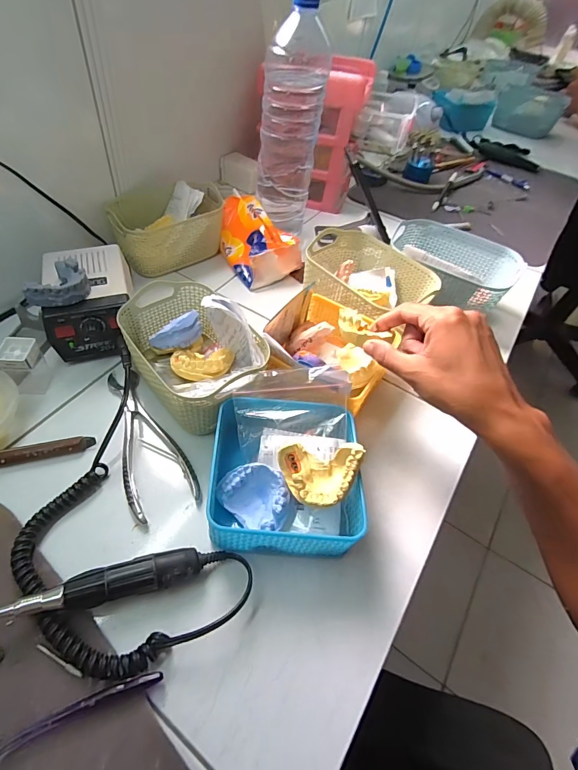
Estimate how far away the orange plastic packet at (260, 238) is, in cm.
60.4
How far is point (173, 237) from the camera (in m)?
0.551
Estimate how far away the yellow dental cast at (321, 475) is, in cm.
33.0
